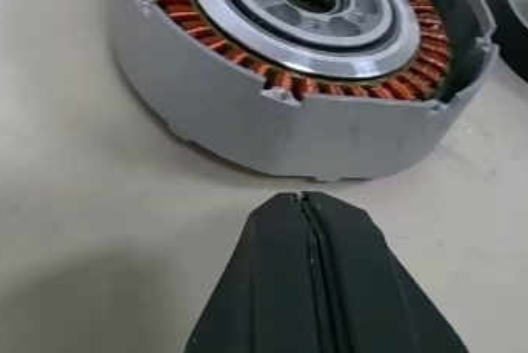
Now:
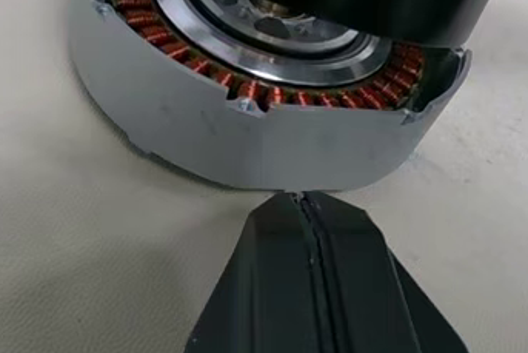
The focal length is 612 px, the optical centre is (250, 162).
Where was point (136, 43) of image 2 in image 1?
[176, 36]
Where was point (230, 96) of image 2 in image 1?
[265, 86]
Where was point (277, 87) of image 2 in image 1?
[310, 78]
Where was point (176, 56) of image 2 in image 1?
[215, 48]
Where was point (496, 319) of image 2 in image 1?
[517, 306]
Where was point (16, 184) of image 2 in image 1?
[63, 168]
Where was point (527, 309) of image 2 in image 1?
out of view
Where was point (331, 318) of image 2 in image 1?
on the gripper
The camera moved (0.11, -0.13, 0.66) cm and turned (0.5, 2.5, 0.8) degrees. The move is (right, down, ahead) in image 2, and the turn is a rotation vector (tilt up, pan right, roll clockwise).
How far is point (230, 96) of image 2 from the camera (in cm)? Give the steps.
In image 1: (265, 86)
Lens distortion: small
Without the rotation = (265, 86) rotated by (-0.5, -2.5, -0.8) degrees = (237, 91)
Shift in x = 237 - 230 = 7 px, too small to triangulate
Depth ≈ 11.1 cm
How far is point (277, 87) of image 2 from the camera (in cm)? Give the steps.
In image 1: (310, 78)
Lens distortion: small
Without the rotation = (310, 78) rotated by (-0.5, -2.5, -0.8) degrees = (282, 83)
Shift in x = 282 - 277 = 5 px, too small to triangulate
Depth ≈ 12.3 cm
